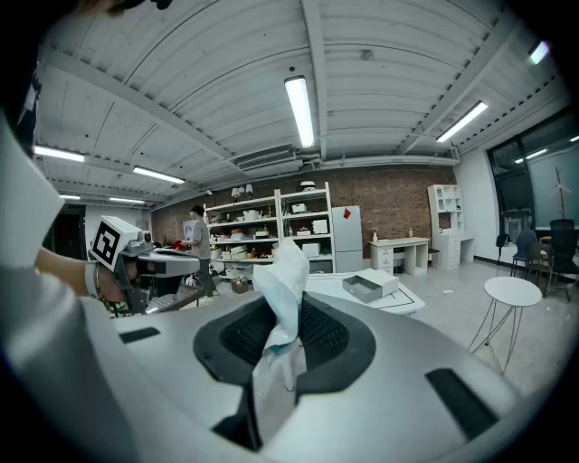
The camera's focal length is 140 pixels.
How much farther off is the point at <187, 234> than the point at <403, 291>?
About 9.9 feet.
